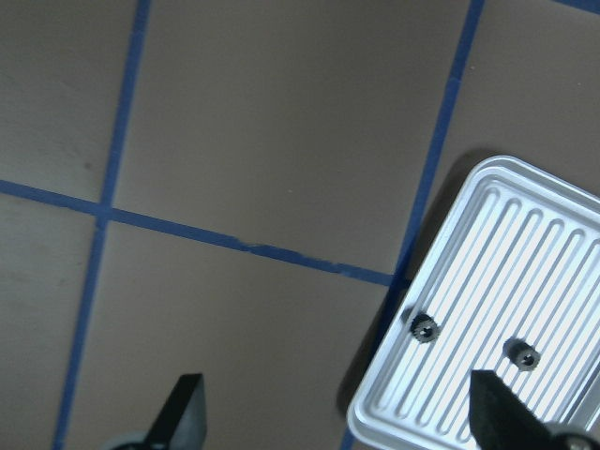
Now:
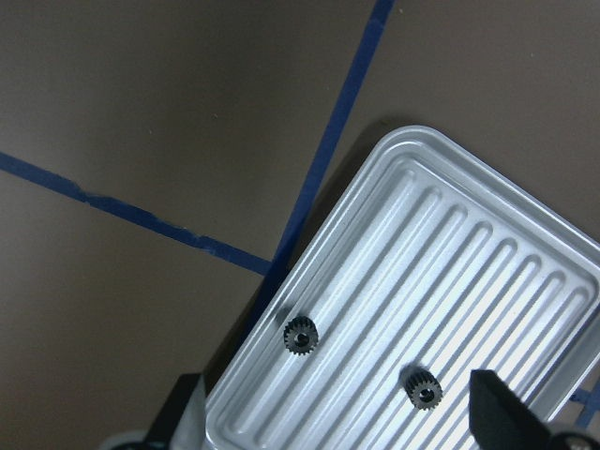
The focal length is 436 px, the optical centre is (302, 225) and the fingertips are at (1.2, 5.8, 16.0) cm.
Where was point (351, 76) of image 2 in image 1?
[438, 124]
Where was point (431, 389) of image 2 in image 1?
[530, 355]
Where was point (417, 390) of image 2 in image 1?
[519, 357]
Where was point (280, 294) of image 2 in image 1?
[405, 299]
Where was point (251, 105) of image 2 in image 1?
[363, 158]
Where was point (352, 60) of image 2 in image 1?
[438, 111]
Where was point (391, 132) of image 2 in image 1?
[478, 164]
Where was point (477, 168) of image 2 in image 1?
[548, 180]
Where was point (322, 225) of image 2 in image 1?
[432, 242]
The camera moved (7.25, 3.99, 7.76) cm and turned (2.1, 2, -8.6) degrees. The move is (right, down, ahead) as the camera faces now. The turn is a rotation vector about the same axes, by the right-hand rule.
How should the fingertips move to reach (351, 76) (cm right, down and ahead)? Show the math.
Same point in image 1: (438, 124)
Lens distortion: small
With the camera's turn undone = (438, 124) rotated by (-2.1, -2, 8.6) degrees = (433, 162)
Disparity in y = 162 - 76 = 86 px
Pixels from centre = 162 - 225 = -63 px
Depth = (focal length * move down - pixels from centre * move ahead) / disparity = (436 * 3.99 - (-63) * 7.76) / 86 = (1739.64 - (-488.88)) / 86 = 2228.52 / 86 = 25.9 cm
Right of the camera = (x - centre x) * depth / focal length = (351 - 302) * 25.9 / 436 = 2.9 cm
Down from the camera = (y - centre y) * depth / focal length = (76 - 225) * 25.9 / 436 = -8.9 cm
Offset = (right, down, depth) - fingertips = (2.9, -8.9, 25.9) - (1.2, 5.8, 16.0) = (1.7, -14.7, 9.9) cm
Is that point where the fingertips would close? no
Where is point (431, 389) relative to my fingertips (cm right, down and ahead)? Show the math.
Same point in image 1: (530, 355)
Lens distortion: small
With the camera's turn undone = (530, 355) rotated by (-2.1, -2, 8.6) degrees = (491, 402)
Disparity in x = 491 - 431 = 60 px
Pixels from centre = 491 - 302 = 189 px
Depth = (focal length * move right - pixels from centre * move ahead) / disparity = (436 * 7.25 - 189 * 7.76) / 60 = (3161 - 1466.64) / 60 = 1694.36 / 60 = 28.2 cm
Right of the camera = (x - centre x) * depth / focal length = (431 - 302) * 28.2 / 436 = 8.3 cm
Down from the camera = (y - centre y) * depth / focal length = (389 - 225) * 28.2 / 436 = 10.6 cm
Offset = (right, down, depth) - fingertips = (8.3, 10.6, 28.2) - (1.2, 5.8, 16.0) = (7.1, 4.8, 12.2) cm
Is that point where the fingertips would close? no
